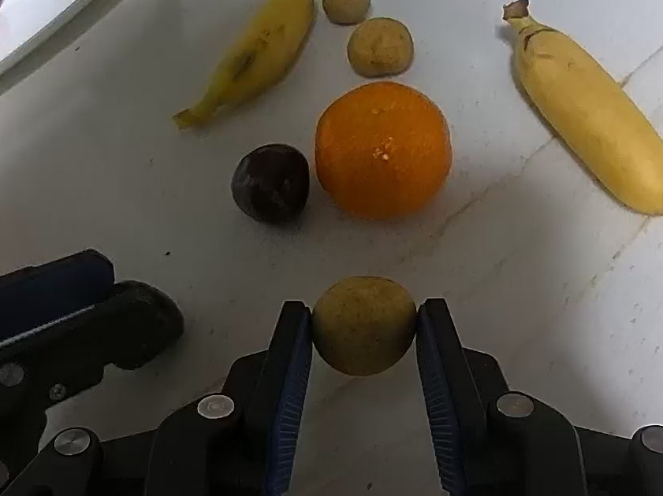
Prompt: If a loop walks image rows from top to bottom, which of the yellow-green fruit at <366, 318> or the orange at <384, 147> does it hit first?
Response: the orange

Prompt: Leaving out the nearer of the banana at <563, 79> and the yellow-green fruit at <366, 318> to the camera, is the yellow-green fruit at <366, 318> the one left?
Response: no

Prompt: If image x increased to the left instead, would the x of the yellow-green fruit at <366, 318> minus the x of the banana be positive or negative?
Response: positive

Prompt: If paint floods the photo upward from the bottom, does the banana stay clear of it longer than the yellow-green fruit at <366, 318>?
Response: yes

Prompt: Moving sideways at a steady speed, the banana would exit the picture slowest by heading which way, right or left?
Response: left

